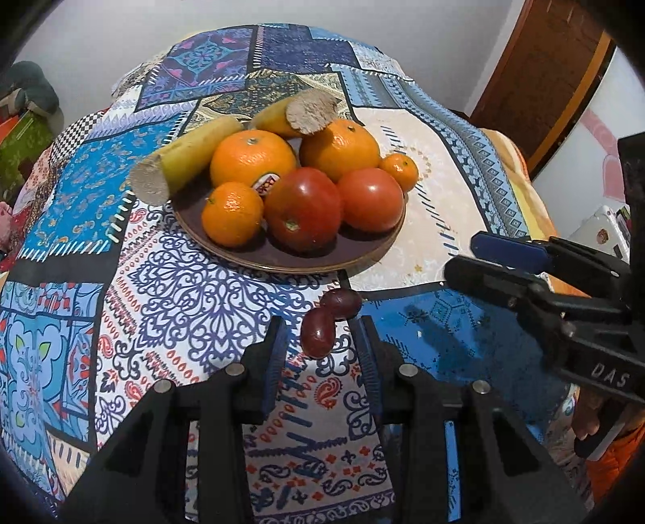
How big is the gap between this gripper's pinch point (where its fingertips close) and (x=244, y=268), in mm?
60

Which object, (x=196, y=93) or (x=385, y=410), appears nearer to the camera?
(x=385, y=410)

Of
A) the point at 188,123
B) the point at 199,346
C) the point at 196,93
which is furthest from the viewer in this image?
the point at 196,93

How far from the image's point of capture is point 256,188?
147mm

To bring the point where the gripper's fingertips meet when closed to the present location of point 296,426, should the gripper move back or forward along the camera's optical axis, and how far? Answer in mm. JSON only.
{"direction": "back", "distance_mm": 28}

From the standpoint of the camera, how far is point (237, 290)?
139 mm

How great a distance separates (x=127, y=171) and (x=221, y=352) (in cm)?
21.3

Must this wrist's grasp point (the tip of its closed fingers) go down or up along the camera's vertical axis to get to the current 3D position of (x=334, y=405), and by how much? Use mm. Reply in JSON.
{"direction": "down", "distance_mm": 41}

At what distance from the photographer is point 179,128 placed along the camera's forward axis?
0.245 m

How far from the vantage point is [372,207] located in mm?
152

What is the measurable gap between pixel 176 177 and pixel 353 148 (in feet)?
0.412

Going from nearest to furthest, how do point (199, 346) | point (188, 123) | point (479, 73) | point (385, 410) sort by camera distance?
point (385, 410) → point (199, 346) → point (188, 123) → point (479, 73)

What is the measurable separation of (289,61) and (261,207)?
0.396 metres

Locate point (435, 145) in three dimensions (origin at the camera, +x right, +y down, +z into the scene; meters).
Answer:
(0.137, -0.141, 0.259)

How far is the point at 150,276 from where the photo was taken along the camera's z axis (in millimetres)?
135

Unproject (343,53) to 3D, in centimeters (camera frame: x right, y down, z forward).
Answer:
(4.1, -43.2, 38.3)

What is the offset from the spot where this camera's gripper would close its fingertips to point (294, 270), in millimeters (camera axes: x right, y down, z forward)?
(-16, -29, 7)

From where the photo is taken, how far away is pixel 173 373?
0.103 meters

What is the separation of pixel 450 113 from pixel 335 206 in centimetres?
34.7

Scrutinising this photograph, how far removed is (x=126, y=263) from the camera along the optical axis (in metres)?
0.138

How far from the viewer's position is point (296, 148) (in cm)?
21.9

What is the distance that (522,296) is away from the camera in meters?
0.077

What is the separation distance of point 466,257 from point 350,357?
0.267 feet

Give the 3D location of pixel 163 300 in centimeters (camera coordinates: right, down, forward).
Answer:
(-9.8, 2.4, 12.8)

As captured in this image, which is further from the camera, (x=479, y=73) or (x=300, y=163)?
(x=479, y=73)

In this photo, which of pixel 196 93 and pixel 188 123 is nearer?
pixel 188 123

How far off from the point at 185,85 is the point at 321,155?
0.347 meters
